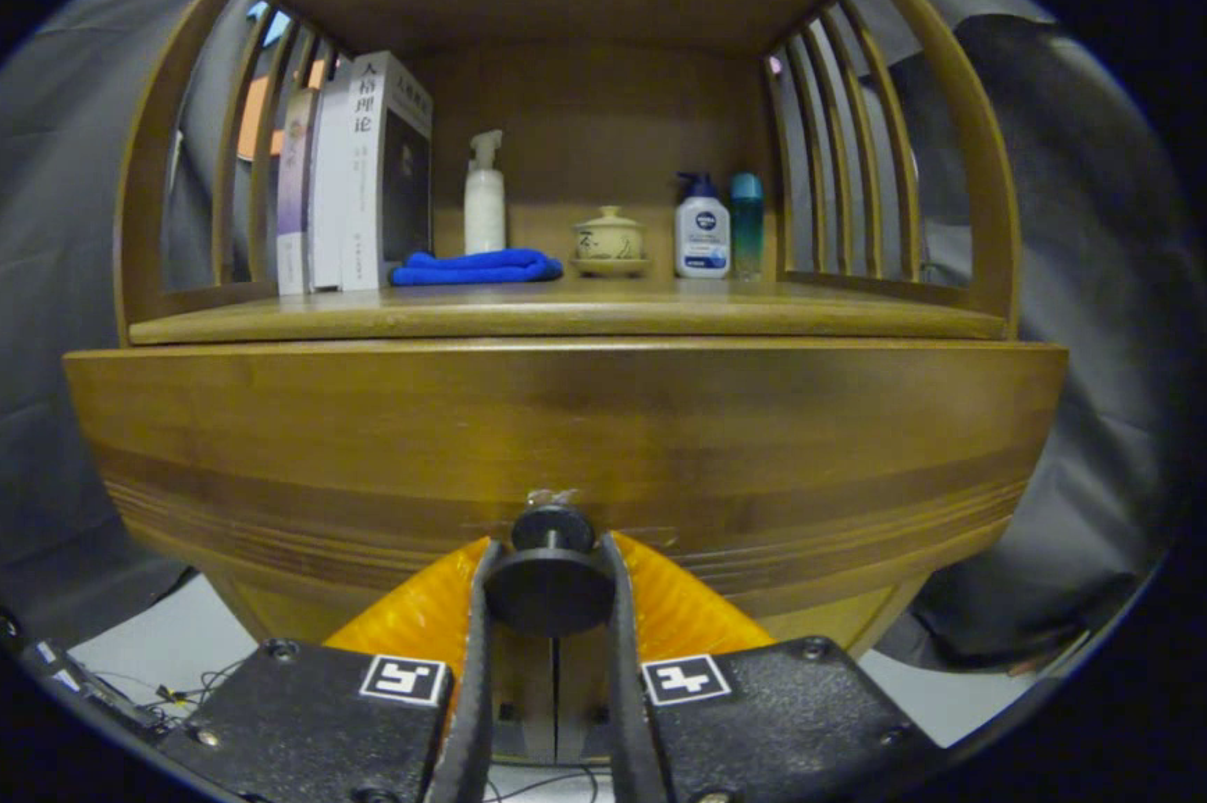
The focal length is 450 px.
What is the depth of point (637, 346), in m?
0.13
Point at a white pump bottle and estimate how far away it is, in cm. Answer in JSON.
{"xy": [700, 228], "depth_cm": 44.6}
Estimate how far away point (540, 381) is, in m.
0.13
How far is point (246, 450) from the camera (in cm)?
13.9
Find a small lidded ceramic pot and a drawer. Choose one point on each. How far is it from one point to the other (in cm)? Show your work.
Small lidded ceramic pot: at (609, 239), depth ≈ 42.1 cm
Drawer: at (561, 443), depth ≈ 13.4 cm
Offset in the image plane ≈ 17.5 cm
Depth offset = 42.1 - 13.4 = 28.7 cm
Distance = sqrt(offset in the image plane^2 + depth offset^2) = sqrt(17.5^2 + 28.7^2) = 33.6 cm
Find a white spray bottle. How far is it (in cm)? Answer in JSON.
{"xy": [485, 197], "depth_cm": 44.1}
